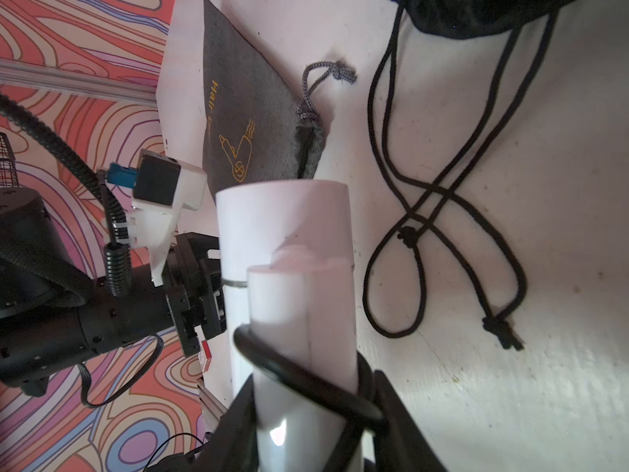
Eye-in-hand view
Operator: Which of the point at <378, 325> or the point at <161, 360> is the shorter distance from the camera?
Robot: the point at <378, 325>
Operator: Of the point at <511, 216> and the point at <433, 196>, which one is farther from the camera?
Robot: the point at <433, 196>
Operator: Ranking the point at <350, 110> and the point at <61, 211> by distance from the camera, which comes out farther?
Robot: the point at <61, 211>
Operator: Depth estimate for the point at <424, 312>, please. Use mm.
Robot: about 161 mm
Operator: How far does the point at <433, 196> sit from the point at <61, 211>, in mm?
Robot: about 786 mm
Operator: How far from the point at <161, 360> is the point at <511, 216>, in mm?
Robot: about 767 mm
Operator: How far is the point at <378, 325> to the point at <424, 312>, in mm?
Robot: about 41 mm
